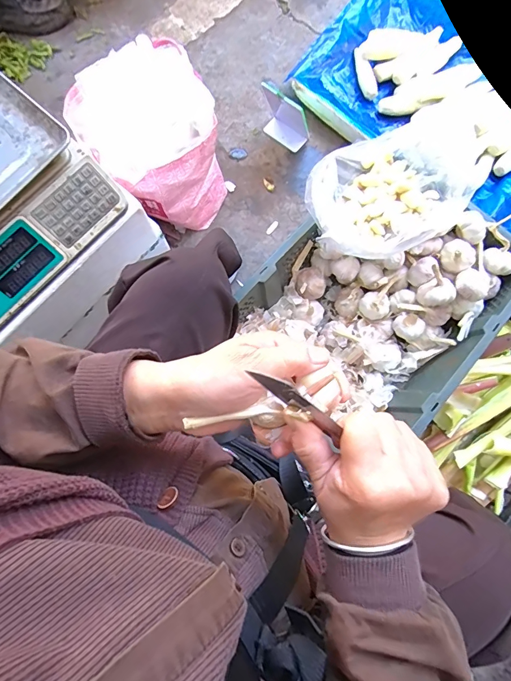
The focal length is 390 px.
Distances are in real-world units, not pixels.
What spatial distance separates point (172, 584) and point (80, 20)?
57.17 inches

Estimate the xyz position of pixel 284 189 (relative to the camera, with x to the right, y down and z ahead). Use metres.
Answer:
(0.074, -0.382, 0.974)

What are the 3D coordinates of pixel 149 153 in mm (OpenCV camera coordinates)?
(-218, -385, 794)

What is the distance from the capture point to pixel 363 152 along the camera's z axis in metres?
0.64

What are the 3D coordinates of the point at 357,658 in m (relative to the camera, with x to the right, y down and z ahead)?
(0.063, 0.198, 0.239)

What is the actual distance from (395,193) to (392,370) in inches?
12.02

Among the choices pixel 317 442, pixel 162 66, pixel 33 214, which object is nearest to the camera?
pixel 317 442

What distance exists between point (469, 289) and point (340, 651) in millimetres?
566

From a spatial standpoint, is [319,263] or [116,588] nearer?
[116,588]

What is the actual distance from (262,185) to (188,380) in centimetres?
83.7

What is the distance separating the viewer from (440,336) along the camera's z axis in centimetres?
69.0

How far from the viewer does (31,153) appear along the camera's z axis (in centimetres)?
58.0

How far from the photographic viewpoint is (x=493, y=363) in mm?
710

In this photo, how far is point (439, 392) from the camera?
59.1cm

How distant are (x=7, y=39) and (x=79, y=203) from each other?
2.787 ft

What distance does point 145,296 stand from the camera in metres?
0.42

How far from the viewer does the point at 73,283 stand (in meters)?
0.67

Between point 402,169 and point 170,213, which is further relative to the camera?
point 170,213

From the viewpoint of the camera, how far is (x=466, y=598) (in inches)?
14.35

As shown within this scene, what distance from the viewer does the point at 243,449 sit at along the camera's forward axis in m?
0.46

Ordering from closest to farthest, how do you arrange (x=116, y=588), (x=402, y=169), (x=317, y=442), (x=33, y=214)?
(x=116, y=588)
(x=317, y=442)
(x=33, y=214)
(x=402, y=169)

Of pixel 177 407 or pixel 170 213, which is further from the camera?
pixel 170 213

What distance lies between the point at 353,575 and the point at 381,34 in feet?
3.95
